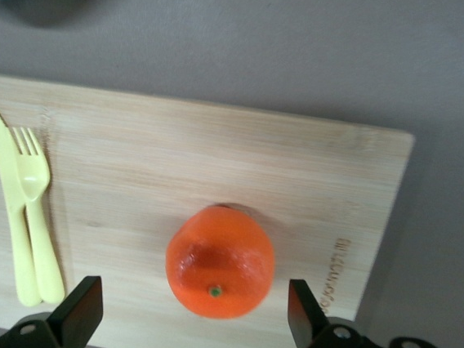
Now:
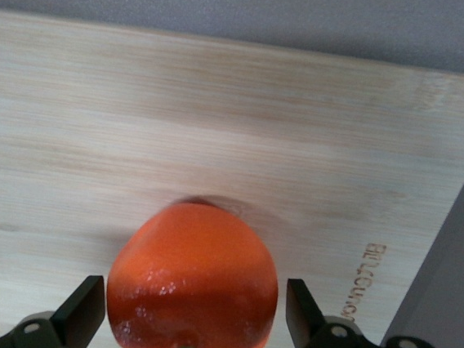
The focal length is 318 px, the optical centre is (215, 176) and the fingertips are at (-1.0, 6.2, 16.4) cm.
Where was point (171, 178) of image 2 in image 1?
[206, 191]
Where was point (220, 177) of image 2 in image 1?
[238, 191]
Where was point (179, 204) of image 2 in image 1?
[211, 207]
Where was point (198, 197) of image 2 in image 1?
[223, 203]
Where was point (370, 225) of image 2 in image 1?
[337, 225]
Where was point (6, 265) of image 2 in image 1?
[88, 252]
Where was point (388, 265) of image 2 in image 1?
[353, 255]
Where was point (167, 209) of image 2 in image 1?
[204, 209]
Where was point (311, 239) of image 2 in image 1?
[298, 235]
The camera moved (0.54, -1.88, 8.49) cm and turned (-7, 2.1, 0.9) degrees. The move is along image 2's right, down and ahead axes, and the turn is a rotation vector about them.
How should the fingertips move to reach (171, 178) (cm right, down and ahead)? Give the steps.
Match in image 1: (206, 191)
Lens distortion: small
Without the rotation = (206, 191) rotated by (7, -2.1, -0.9) degrees = (194, 152)
Parallax in y = 152 - 178 = -26 px
Pixels from centre = 152 - 176 = -24 px
Depth = (focal length * move down - pixels from centre * move ahead) / parallax = (318 * (-1.88) - (-24) * 8.49) / (-26) = (-597.84 - (-203.76)) / (-26) = -394.08 / (-26) = 15.2 cm
Right of the camera = (x - centre x) * depth / focal length = (171 - 215) * 15.2 / 318 = -2.1 cm
Down from the camera = (y - centre y) * depth / focal length = (178 - 176) * 15.2 / 318 = 0.1 cm
Offset = (right, down, depth) - fingertips = (-2.1, 0.1, 15.2) - (-1.0, 6.2, 16.4) = (-1.1, -6.1, -1.2) cm
If I closed now, would that point be between the fingertips? no
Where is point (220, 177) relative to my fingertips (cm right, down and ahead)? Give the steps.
Match in image 1: (238, 191)
Lens distortion: small
Without the rotation = (238, 191) rotated by (7, -2.1, -0.9) degrees = (226, 152)
Parallax in y = 152 - 177 = -25 px
Pixels from centre = 152 - 176 = -24 px
Depth = (focal length * move down - pixels from centre * move ahead) / parallax = (318 * (-1.88) - (-24) * 8.49) / (-25) = (-597.84 - (-203.76)) / (-25) = -394.08 / (-25) = 15.8 cm
Right of the camera = (x - centre x) * depth / focal length = (220 - 215) * 15.8 / 318 = 0.2 cm
Down from the camera = (y - centre y) * depth / focal length = (177 - 176) * 15.8 / 318 = 0.0 cm
Offset = (right, down, depth) - fingertips = (0.2, 0.0, 15.8) - (-1.0, 6.2, 16.4) = (1.2, -6.2, -0.6) cm
If I closed now, would that point be between the fingertips? no
